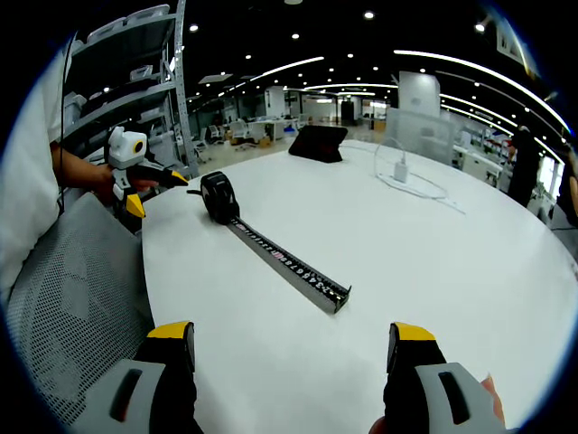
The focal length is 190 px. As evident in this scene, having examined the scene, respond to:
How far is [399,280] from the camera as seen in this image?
19.8 centimetres

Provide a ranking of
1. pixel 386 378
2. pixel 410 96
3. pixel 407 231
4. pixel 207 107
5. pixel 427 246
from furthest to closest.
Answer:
pixel 207 107 > pixel 410 96 > pixel 407 231 > pixel 427 246 > pixel 386 378

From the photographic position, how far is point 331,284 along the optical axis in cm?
19.3

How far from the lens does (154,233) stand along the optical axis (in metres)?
0.33

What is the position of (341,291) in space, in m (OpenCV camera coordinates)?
(0.050, 0.064, 0.182)

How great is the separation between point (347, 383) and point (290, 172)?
0.50 m

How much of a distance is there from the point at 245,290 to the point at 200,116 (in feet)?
20.94

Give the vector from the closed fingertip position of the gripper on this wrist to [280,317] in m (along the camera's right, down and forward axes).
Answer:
(-0.016, 0.027, 0.051)

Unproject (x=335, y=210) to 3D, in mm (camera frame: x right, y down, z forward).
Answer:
(77, -33, 335)

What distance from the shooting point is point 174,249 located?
278 mm

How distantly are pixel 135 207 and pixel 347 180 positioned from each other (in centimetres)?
45.0

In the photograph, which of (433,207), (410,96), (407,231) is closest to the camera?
(407,231)

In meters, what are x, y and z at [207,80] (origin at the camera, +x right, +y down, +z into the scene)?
(-2.409, -4.219, 3.788)

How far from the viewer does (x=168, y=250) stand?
0.28 meters

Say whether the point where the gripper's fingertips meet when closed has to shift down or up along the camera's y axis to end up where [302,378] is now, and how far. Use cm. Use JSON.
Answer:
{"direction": "down", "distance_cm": 6.3}

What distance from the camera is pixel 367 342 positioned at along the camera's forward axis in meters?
0.14

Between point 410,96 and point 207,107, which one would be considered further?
point 207,107

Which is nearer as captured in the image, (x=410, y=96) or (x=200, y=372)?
(x=200, y=372)

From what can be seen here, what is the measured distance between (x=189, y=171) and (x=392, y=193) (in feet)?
3.74

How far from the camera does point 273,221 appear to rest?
12.48 inches

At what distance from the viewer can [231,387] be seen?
0.12 meters

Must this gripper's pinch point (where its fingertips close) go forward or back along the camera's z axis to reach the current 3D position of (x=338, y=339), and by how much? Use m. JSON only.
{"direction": "forward", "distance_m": 0.027}

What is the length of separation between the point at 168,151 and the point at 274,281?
4.362 feet

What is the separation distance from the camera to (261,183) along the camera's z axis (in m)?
0.47

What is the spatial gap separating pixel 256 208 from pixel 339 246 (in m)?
0.18

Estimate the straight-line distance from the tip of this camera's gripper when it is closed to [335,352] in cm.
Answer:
6.2

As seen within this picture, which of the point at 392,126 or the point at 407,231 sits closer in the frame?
the point at 407,231
